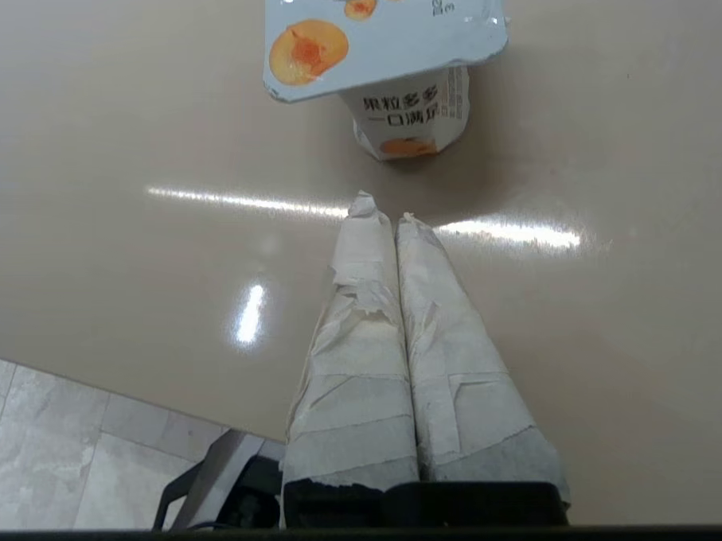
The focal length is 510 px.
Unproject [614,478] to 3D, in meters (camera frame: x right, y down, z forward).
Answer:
(0.069, 0.057, 0.141)

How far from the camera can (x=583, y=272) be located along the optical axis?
0.155 m

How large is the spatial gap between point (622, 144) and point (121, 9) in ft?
0.736

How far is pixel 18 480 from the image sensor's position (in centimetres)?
131.1

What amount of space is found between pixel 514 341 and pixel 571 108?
0.254ft

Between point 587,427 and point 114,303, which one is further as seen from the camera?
point 114,303

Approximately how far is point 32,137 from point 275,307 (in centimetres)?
15.5

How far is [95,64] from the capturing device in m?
0.234

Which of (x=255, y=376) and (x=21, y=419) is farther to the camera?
(x=21, y=419)

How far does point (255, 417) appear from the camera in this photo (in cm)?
17.4

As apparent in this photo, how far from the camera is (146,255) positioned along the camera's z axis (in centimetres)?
20.2

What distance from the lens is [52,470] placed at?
128.5cm

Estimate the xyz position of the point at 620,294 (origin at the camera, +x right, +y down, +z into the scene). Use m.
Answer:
(0.075, 0.007, 0.150)

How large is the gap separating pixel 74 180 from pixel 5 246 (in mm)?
44

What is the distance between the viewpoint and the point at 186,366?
0.186 meters

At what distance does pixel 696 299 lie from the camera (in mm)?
144

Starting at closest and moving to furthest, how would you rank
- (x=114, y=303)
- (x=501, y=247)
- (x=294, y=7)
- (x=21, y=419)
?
1. (x=294, y=7)
2. (x=501, y=247)
3. (x=114, y=303)
4. (x=21, y=419)
